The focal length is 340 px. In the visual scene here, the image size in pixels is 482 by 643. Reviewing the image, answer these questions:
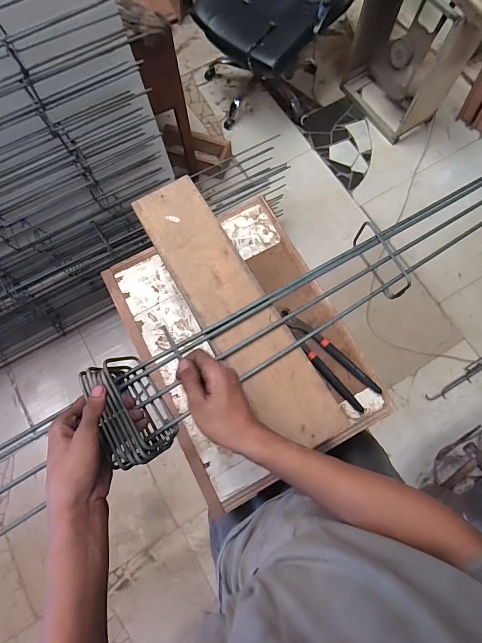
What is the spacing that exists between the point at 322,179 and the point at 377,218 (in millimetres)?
360

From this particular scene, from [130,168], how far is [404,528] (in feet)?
4.05

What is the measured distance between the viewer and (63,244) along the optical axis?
1359 mm

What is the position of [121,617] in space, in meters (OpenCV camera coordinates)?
(-0.447, 1.110, 1.282)

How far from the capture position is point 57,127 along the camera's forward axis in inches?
37.88

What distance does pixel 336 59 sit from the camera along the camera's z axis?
206.8 cm

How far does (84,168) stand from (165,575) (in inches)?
60.78

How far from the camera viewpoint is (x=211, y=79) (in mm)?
2006

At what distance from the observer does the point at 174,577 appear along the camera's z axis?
4.556ft

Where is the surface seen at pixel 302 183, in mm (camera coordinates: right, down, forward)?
(329, -746, 1842)

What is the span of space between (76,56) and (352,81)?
162.6 centimetres

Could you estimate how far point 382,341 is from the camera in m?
1.56

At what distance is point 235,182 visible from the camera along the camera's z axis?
1.71 meters

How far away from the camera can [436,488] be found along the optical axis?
53.66 inches

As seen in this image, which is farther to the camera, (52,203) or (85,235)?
(85,235)

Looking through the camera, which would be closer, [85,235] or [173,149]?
[85,235]

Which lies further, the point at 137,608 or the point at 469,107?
the point at 469,107

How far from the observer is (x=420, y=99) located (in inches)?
63.31

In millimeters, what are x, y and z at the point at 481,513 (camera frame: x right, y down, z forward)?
(737, 590, 1048)

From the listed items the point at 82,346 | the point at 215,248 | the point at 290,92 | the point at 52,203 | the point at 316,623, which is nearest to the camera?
the point at 316,623

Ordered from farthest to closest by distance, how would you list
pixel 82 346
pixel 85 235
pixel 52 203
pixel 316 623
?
pixel 82 346 → pixel 85 235 → pixel 52 203 → pixel 316 623

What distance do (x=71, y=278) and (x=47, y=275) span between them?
0.10m

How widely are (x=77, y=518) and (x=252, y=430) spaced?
0.18 meters
